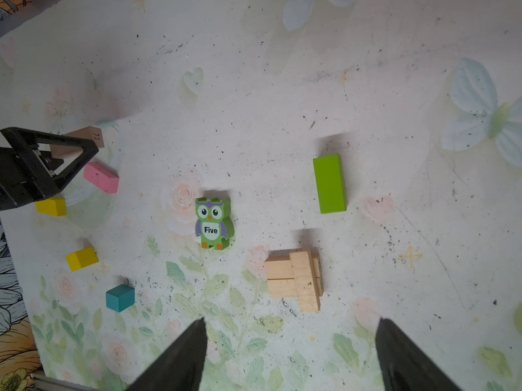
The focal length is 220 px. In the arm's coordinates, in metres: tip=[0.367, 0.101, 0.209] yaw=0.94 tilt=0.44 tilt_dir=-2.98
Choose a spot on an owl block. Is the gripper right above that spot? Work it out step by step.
Owl block: pixel (214, 225)
Spot straight below the gripper: (338, 223)
Gap right in the image ≈ -0.172 m
Gap up in the image ≈ -0.012 m
Image right, in the arm's axes = (cos(yaw), sin(yaw)) = (cos(0.94), sin(0.94)) = (0.590, 0.808)
Image up, in the arm's axes = (-sin(yaw), cos(yaw)) = (-0.808, 0.590)
Move = gap right * image right + gap up * image up = -0.172 * (0.590, 0.808) + (-0.012) * (-0.808, 0.590) = (-0.092, -0.146) m
Target = tip + move = (0.367, 0.101) + (-0.092, -0.146) = (0.275, -0.045) m
Distance to move = sqrt((-0.092)^2 + (-0.146)^2) = 0.173 m
Lined up (within 0.02 m)? 0.173 >= 0.02, so no
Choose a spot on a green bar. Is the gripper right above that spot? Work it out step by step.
Green bar: pixel (329, 177)
Spot straight below the gripper: (338, 223)
Gap right in the image ≈ -0.009 m
Gap up in the image ≈ 0.055 m
Image right, in the arm's axes = (cos(yaw), sin(yaw)) = (cos(0.94), sin(0.94)) = (0.590, 0.808)
Image up, in the arm's axes = (-sin(yaw), cos(yaw)) = (-0.808, 0.590)
Move = gap right * image right + gap up * image up = -0.009 * (0.590, 0.808) + 0.055 * (-0.808, 0.590) = (-0.050, 0.025) m
Target = tip + move = (0.367, 0.101) + (-0.050, 0.025) = (0.317, 0.126) m
Distance to move = sqrt((-0.050)^2 + 0.025^2) = 0.056 m
Lined up (within 0.02 m)? 0.056 >= 0.02, so no
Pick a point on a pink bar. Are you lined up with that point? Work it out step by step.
Pink bar: pixel (99, 175)
Spot straight below the gripper: (338, 223)
Gap right in the image ≈ -0.397 m
Gap up in the image ≈ 0.054 m
Image right, in the arm's axes = (cos(yaw), sin(yaw)) = (cos(0.94), sin(0.94)) = (0.590, 0.808)
Image up, in the arm's axes = (-sin(yaw), cos(yaw)) = (-0.808, 0.590)
Move = gap right * image right + gap up * image up = -0.397 * (0.590, 0.808) + 0.054 * (-0.808, 0.590) = (-0.278, -0.289) m
Target = tip + move = (0.367, 0.101) + (-0.278, -0.289) = (0.089, -0.188) m
Distance to move = sqrt((-0.278)^2 + (-0.289)^2) = 0.401 m
Lined up (within 0.02 m)? 0.401 >= 0.02, so no
